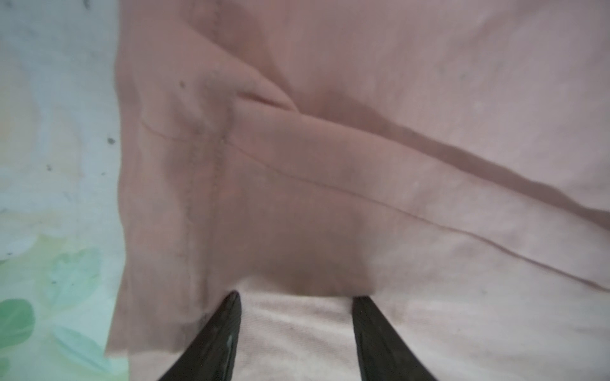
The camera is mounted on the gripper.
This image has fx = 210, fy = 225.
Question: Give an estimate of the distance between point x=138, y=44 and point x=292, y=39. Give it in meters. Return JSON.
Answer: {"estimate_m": 0.045}

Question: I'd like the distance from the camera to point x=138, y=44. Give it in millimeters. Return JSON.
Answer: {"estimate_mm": 63}

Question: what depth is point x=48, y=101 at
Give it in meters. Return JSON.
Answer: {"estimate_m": 0.067}

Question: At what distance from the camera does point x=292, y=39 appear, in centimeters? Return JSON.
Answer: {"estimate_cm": 6.3}

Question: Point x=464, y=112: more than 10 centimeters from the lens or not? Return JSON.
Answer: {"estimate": false}

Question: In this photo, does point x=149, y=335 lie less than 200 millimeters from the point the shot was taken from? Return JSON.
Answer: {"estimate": true}

